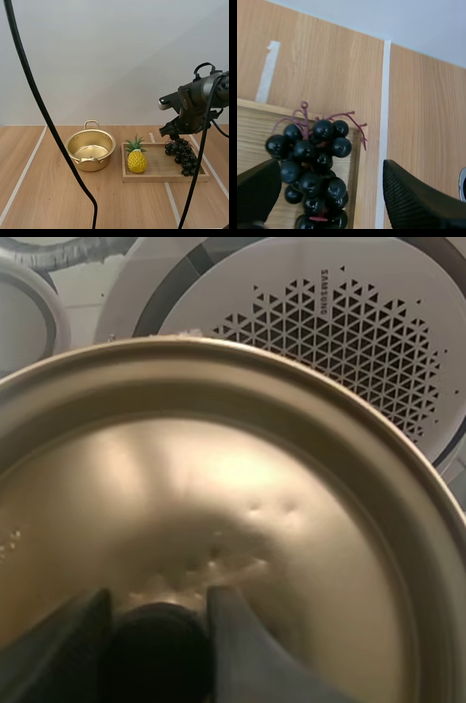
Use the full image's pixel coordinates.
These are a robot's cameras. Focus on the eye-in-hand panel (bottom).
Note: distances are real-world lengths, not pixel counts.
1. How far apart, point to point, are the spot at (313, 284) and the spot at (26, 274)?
58.7 centimeters
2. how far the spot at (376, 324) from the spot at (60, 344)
67.2 centimeters
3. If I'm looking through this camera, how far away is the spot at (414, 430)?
123.2 centimeters
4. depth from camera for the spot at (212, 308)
105.1 centimeters
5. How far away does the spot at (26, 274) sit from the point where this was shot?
108.6 centimeters
